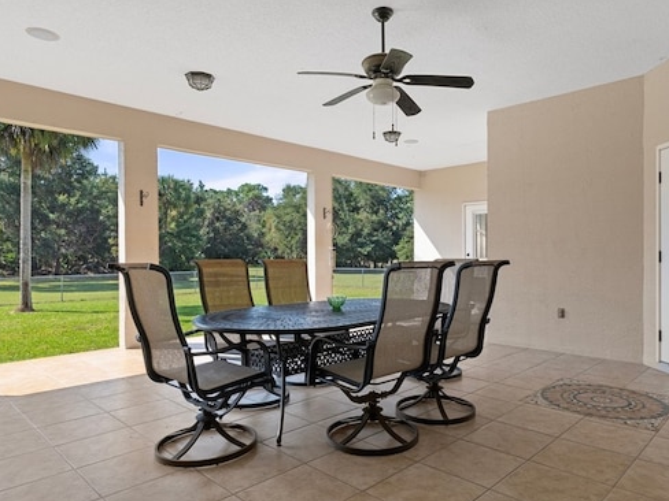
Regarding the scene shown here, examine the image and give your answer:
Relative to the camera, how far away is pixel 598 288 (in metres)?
4.57

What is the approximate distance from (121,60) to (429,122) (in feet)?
12.0

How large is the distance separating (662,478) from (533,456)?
23.8 inches

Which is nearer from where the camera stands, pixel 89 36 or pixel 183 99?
pixel 89 36

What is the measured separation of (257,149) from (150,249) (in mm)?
2160

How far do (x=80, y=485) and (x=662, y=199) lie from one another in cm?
498

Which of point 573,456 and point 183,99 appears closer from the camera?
point 573,456

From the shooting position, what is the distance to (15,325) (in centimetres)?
806

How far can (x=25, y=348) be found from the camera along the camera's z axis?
6.57 meters

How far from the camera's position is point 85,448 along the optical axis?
280 centimetres

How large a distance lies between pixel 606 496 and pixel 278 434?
1792mm

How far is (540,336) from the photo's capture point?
504 centimetres

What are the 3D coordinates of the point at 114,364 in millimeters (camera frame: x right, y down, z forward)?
(-2259, 1181, 4871)

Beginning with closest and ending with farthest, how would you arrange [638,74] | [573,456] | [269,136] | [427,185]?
[573,456], [638,74], [269,136], [427,185]

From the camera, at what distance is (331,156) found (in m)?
7.79

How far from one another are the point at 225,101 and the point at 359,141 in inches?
96.3

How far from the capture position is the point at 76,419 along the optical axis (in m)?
3.29

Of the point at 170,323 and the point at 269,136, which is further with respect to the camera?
the point at 269,136

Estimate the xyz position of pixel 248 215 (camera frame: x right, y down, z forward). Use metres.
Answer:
(-2.87, -1.21, 15.54)

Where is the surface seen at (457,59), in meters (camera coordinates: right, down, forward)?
(1.11, -1.73, 3.92)

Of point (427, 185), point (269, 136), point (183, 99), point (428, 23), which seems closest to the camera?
point (428, 23)

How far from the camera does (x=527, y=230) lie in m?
5.19

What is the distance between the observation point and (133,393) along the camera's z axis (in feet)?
12.7
